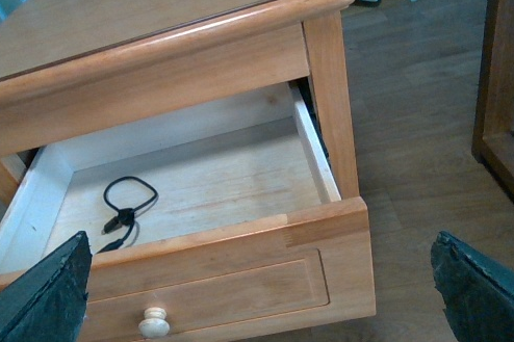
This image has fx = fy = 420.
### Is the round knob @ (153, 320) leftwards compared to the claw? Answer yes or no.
yes

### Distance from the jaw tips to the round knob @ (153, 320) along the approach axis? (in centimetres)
14.2

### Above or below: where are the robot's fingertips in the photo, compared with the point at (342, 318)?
above

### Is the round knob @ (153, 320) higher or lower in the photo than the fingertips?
lower

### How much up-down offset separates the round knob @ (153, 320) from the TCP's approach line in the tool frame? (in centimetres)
down by 21.7

